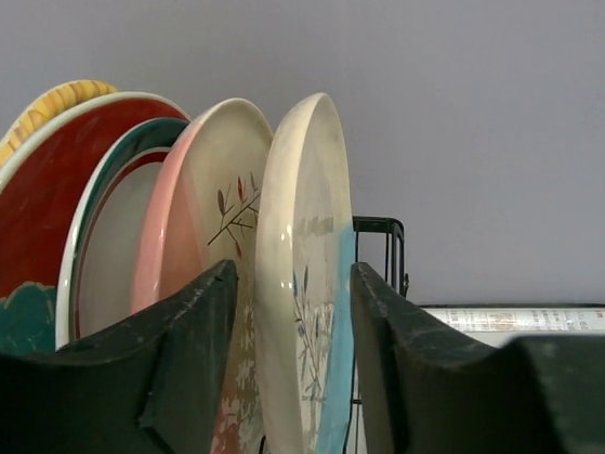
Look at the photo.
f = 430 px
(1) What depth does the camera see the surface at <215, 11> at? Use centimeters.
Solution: 27.7 centimeters
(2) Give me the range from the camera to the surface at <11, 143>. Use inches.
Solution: 6.8 inches
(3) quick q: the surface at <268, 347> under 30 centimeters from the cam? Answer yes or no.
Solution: Yes
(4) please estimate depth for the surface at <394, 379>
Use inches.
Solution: 2.8 inches
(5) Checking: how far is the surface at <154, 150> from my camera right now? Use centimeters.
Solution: 23.2 centimeters
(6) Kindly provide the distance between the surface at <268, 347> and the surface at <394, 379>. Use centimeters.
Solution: 8.0 centimeters
